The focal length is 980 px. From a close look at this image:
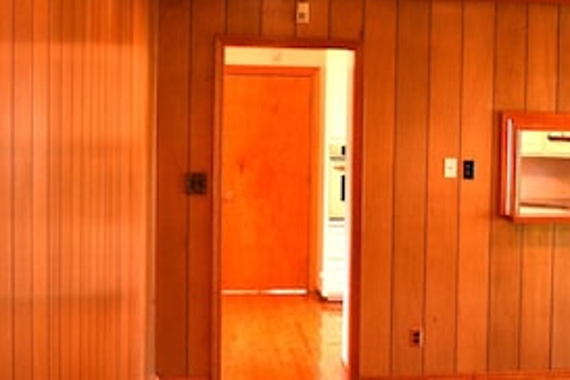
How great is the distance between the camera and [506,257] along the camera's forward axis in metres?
5.78

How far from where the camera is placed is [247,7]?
18.5 feet

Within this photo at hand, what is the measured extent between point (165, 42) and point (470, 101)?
1.78m

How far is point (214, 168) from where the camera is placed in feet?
18.7

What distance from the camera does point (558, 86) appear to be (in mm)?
5734

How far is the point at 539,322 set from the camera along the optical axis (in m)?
5.83

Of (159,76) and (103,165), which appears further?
(159,76)

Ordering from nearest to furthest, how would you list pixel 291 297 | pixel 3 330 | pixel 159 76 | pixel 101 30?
pixel 3 330 < pixel 101 30 < pixel 159 76 < pixel 291 297

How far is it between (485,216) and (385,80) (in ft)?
3.31

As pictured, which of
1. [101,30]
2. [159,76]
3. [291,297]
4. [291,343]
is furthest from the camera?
[291,297]

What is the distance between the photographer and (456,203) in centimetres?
575

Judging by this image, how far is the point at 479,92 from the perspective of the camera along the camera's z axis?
570 centimetres

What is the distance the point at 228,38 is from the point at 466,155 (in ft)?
5.05

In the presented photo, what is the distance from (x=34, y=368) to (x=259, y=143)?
21.9 feet

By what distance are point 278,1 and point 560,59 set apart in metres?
1.72

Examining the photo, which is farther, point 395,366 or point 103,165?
point 395,366

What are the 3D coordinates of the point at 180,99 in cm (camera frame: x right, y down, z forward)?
(-58, -52, 568)

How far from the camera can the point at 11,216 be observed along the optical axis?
1748 mm

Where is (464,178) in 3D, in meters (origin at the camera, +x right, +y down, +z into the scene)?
(1.07, -0.07, 5.74)

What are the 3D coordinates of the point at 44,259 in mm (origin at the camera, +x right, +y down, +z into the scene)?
(-480, 141, 2084)

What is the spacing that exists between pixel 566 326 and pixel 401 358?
104 centimetres

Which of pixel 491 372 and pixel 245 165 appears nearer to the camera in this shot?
pixel 491 372

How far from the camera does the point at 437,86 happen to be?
568cm
